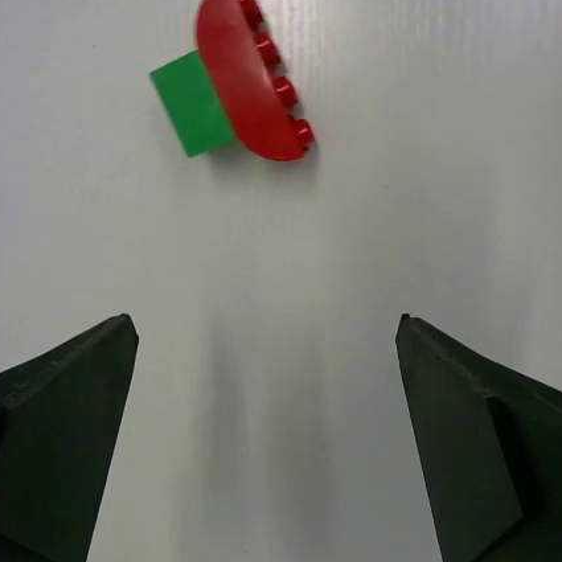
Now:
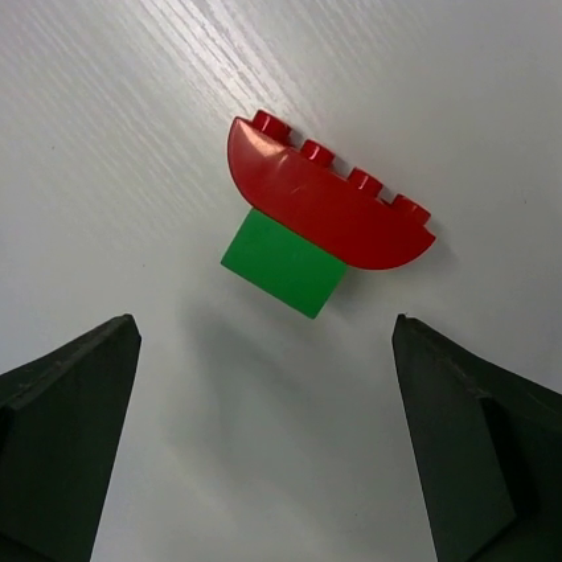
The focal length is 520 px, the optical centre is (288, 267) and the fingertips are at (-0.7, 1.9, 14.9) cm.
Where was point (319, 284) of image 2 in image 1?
[211, 137]
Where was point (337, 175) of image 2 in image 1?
[271, 73]
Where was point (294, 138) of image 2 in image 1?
[261, 28]
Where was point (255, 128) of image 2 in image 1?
out of view
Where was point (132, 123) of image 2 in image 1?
out of view
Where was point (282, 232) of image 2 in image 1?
[207, 84]
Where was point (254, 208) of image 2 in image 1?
[197, 51]
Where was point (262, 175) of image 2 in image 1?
[219, 34]
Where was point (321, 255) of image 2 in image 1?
[223, 117]
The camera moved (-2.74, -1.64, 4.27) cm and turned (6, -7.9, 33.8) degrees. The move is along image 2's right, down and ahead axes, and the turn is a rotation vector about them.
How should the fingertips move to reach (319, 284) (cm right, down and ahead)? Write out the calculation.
Match in image 1: (211, 137)
Lens distortion: small
With the camera's turn undone = (211, 137) rotated by (-6, 7.9, -33.8) degrees = (238, 234)
Disparity in x = 238 - 319 = -81 px
Pixels from centre = 238 - 288 = -50 px
Depth = (focal length · move right - pixels from centre · move ahead) / disparity = (520 · (-2.74) - (-50) · 4.27) / (-81) = (-1424.8 - (-213.5)) / (-81) = -1211.3 / (-81) = 15.0 cm
Right of the camera = (x - centre x) · depth / focal length = (319 - 288) · 15.0 / 520 = 0.9 cm
Down from the camera = (y - centre y) · depth / focal length = (284 - 267) · 15.0 / 520 = 0.5 cm
From the fingertips = (right, down, depth) - fingertips = (0.9, 0.5, 15.0) - (-0.7, 1.9, 14.9) = (1.6, -1.4, 0.1) cm
Between the fingers? maybe
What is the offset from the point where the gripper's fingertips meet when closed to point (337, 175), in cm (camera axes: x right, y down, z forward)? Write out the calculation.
Match in image 1: (271, 73)
Lens distortion: small
With the camera's turn undone = (271, 73) rotated by (-6, 7.9, -33.8) degrees = (252, 151)
Disparity in x = 252 - 337 = -85 px
Pixels from centre = 252 - 288 = -36 px
Depth = (focal length · move right - pixels from centre · move ahead) / disparity = (520 · (-2.74) - (-36) · 4.27) / (-85) = (-1424.8 - (-153.72)) / (-85) = -1271.08 / (-85) = 15.0 cm
Right of the camera = (x - centre x) · depth / focal length = (337 - 288) · 15.0 / 520 = 1.4 cm
Down from the camera = (y - centre y) · depth / focal length = (175 - 267) · 15.0 / 520 = -2.7 cm
From the fingertips = (right, down, depth) - fingertips = (1.4, -2.7, 15.0) - (-0.7, 1.9, 14.9) = (2.1, -4.6, 0.1) cm
Between the fingers? no
